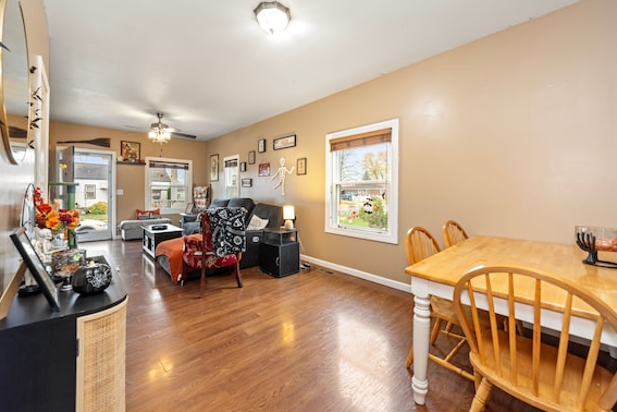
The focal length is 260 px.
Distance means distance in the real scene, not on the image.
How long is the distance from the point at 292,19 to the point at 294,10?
0.11 meters

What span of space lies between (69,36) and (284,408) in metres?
3.58

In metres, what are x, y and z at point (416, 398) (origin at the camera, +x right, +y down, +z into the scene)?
(0.60, 1.07, 1.51)

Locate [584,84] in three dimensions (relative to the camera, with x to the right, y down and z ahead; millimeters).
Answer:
(2099, -928, 2014)

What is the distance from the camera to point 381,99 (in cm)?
322

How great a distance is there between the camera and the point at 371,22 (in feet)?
7.22

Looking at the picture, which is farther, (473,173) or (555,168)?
(473,173)

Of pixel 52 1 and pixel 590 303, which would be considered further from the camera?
pixel 52 1

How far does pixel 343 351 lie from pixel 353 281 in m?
1.49

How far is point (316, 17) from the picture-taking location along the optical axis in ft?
6.97

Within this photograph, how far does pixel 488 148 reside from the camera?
246 cm

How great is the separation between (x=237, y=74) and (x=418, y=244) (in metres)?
2.83

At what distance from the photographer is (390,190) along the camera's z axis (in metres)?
3.21

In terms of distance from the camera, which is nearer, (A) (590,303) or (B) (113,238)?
(A) (590,303)

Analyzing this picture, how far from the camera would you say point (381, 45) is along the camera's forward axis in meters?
2.55

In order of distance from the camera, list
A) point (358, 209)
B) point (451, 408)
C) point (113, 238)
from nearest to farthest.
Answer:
point (451, 408), point (358, 209), point (113, 238)

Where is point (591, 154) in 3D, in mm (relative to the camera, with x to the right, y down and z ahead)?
(2122, -394, 2009)

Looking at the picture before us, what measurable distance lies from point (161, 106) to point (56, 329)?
4347 millimetres

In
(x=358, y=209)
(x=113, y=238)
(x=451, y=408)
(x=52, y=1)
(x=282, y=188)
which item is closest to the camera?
(x=451, y=408)

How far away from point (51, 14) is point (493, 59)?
3858 millimetres

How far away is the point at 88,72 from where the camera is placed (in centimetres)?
309

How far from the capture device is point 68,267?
1262 millimetres

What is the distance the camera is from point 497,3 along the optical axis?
2.00 meters
